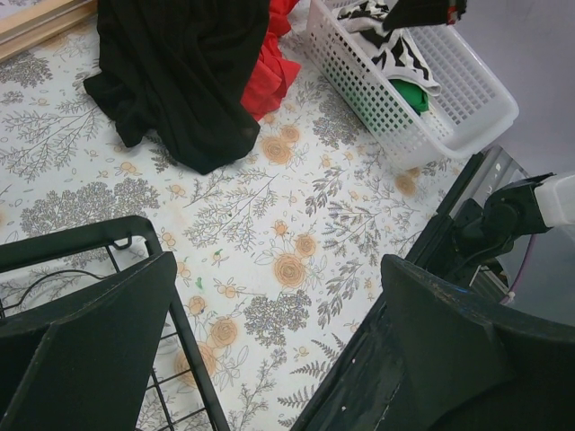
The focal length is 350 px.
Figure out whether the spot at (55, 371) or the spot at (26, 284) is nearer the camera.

spot at (55, 371)

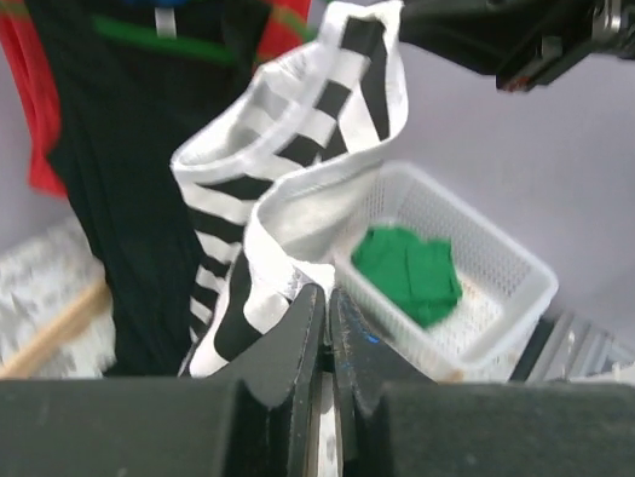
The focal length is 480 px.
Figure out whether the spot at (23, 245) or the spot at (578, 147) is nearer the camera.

spot at (578, 147)

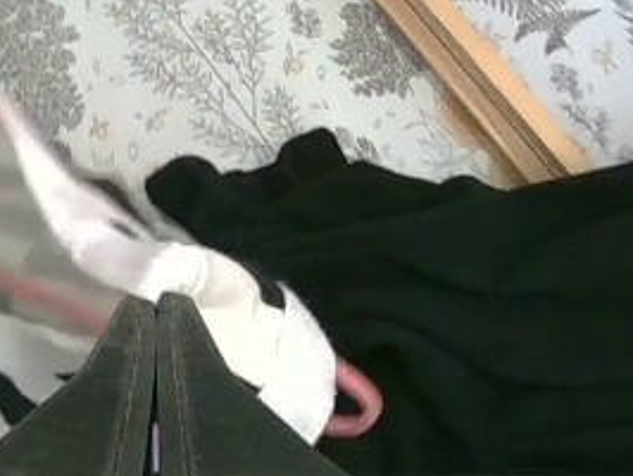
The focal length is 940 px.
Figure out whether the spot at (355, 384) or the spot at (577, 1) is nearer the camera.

spot at (355, 384)

